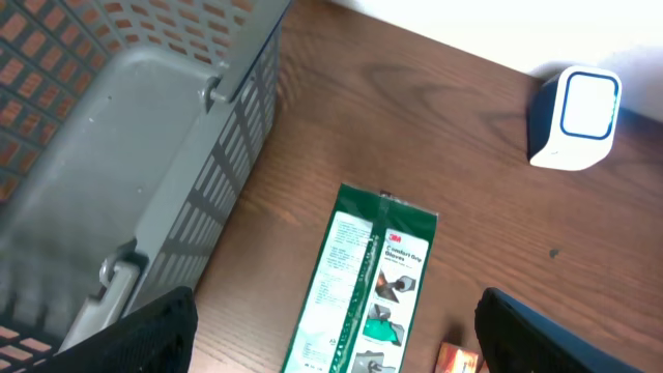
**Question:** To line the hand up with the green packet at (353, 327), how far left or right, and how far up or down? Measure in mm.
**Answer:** 24 mm right and 258 mm down

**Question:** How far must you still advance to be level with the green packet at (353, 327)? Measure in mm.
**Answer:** Approx. 217 mm

